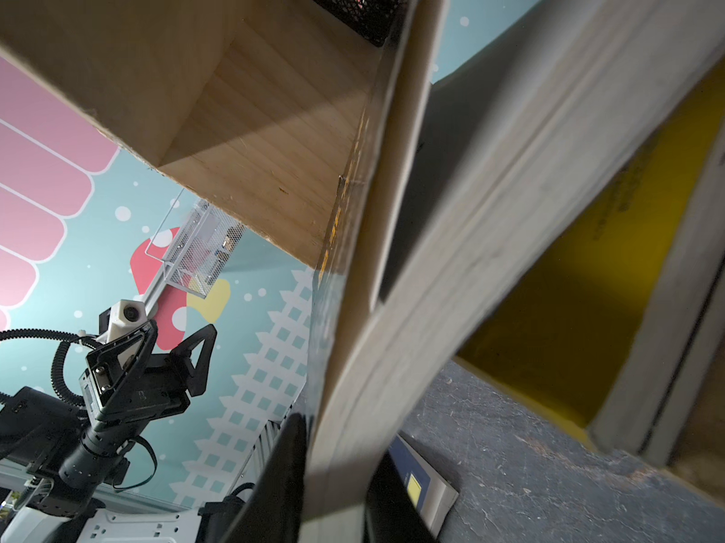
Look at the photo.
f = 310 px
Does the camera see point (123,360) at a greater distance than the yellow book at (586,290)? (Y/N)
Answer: Y
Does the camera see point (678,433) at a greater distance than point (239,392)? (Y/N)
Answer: N
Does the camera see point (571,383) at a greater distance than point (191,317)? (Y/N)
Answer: N
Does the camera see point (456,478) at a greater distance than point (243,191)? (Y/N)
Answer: Y
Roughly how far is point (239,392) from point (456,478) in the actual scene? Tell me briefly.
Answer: Point (239,392) and point (456,478) sit about 60.3cm from each other.
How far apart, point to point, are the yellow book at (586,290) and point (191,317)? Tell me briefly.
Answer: The straight-line distance between the yellow book at (586,290) and point (191,317) is 79.1cm.
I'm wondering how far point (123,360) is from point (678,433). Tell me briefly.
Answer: A string stretched from point (678,433) to point (123,360) would measure 40.0cm.
